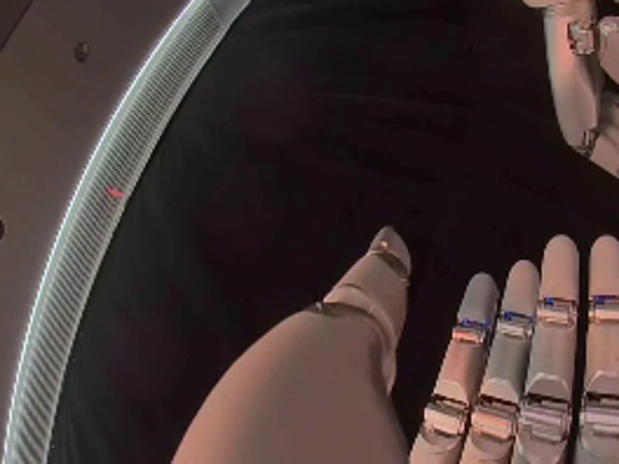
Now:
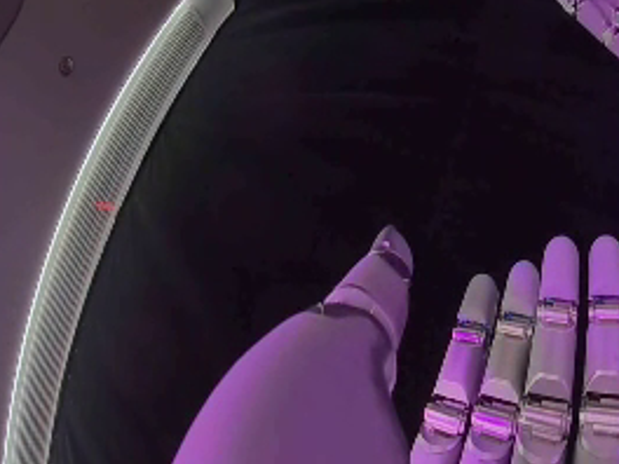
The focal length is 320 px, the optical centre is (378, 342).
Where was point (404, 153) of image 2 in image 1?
[414, 157]
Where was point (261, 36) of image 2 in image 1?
[275, 32]
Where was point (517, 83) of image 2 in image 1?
[527, 92]
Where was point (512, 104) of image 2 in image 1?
[522, 113]
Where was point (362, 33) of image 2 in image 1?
[376, 35]
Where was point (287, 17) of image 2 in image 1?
[301, 14]
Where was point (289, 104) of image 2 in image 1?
[302, 101]
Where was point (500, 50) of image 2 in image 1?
[512, 59]
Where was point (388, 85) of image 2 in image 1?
[400, 88]
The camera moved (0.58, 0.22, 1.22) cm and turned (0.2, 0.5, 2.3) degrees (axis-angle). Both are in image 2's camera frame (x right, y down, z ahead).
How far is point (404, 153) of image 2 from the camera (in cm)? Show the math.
Match in image 1: (414, 157)
Lens distortion: too large to triangulate
Estimated depth ≈ 68.0 cm
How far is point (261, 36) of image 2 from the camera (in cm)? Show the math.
Match in image 1: (275, 32)
Lens distortion: too large to triangulate
Estimated depth ≈ 100.0 cm
